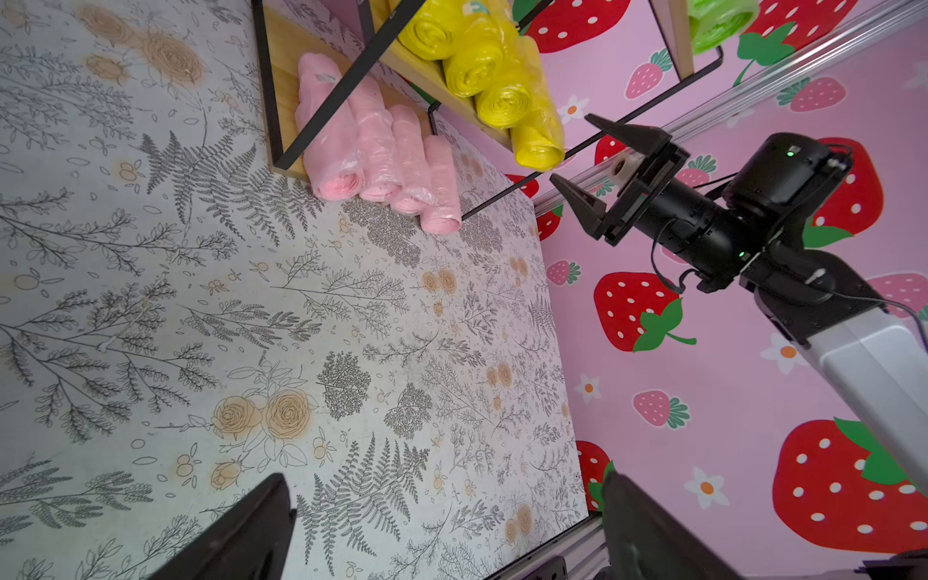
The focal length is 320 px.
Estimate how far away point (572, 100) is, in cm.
65.5
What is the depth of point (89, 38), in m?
0.248
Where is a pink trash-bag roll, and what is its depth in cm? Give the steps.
Location: (440, 218)
Endpoints: (440, 137), (440, 234)
Size in the image = 234 - 137 = 97 px
True size ≈ 13.8 cm
Distance from the camera = focal length * true size / size in the image = 320 * 13.8 / 97 = 45.5 cm
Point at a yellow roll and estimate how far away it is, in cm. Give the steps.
Location: (471, 67)
Endpoints: (458, 45), (502, 62)
Size in the image = sqrt((502 - 458)^2 + (62 - 45)^2) = 47 px
True size ≈ 3.8 cm
Distance from the camera = focal length * true size / size in the image = 320 * 3.8 / 47 = 25.9 cm
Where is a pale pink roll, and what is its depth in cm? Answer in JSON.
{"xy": [407, 131], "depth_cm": 42.8}
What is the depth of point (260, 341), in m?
0.278
